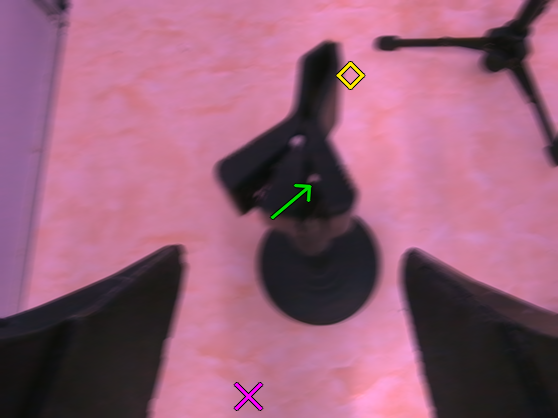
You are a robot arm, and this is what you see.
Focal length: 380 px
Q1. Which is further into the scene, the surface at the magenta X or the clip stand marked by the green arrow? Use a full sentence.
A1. Of the two, the surface at the magenta X and the clip stand marked by the green arrow, the farther is the surface at the magenta X.

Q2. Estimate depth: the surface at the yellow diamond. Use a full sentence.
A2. The surface at the yellow diamond sits 397 mm from the camera.

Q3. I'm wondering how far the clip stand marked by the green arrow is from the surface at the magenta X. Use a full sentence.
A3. The 3D distance between the surface at the magenta X and the clip stand marked by the green arrow comes to 262 mm.

